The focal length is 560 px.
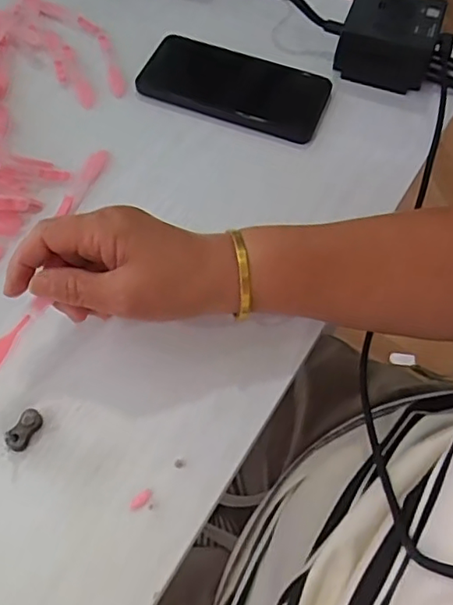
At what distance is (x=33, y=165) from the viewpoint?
1.353 feet

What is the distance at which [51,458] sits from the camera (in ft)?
1.10

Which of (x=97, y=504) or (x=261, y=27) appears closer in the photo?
(x=97, y=504)

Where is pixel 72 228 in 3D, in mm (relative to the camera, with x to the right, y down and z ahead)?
(-84, -41, 299)

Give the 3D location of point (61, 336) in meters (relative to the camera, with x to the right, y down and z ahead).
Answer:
(-0.106, 0.020, 0.361)

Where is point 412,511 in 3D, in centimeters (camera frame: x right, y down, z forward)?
(9.5, 10.6, 30.6)

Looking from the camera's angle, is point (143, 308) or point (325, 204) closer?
point (143, 308)

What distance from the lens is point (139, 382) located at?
0.35 m

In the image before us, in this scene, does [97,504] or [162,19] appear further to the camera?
[162,19]

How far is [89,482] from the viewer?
12.98 inches

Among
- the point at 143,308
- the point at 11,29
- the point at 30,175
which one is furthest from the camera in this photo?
the point at 11,29

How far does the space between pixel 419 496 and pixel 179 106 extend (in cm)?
33.6

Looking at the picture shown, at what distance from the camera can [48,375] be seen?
35.2cm

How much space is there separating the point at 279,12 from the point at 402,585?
0.48m

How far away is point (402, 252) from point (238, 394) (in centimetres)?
13.2

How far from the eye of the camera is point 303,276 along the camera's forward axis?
328 mm

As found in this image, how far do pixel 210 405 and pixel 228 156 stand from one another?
7.91 inches

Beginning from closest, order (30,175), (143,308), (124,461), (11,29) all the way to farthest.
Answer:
(143,308) < (124,461) < (30,175) < (11,29)

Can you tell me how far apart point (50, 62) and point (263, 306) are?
0.31 m

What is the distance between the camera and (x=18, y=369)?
13.90 inches

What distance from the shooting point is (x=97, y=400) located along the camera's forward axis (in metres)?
0.35

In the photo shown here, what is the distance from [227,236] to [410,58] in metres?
0.25

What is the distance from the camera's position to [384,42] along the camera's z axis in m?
0.44
